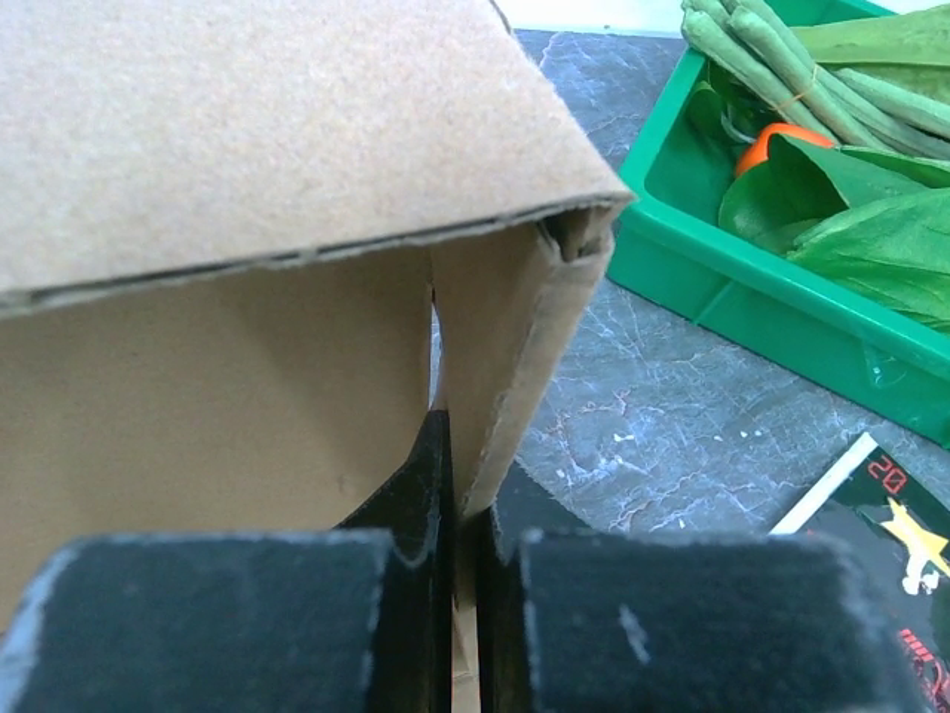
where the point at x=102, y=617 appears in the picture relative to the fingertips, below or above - below
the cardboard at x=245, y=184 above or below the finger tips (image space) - above
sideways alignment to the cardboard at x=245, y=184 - 2.0 cm to the left
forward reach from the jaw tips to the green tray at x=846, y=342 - 7.6 cm
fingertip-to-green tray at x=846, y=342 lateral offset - 16.1 cm to the right
